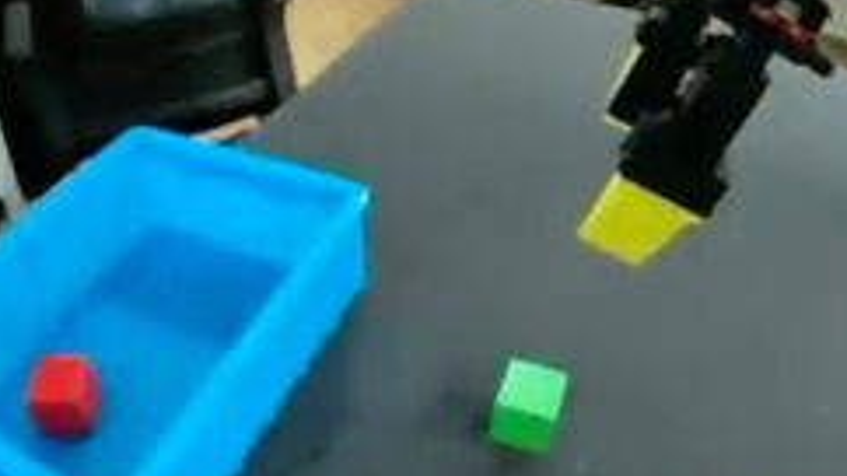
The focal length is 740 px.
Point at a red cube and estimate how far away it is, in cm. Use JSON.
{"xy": [68, 393], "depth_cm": 31.6}
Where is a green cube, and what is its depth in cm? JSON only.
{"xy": [526, 411], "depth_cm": 34.1}
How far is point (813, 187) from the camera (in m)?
0.568
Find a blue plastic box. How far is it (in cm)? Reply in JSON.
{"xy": [183, 264], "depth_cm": 43.5}
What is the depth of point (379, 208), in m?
0.499
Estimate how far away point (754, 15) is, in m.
0.155
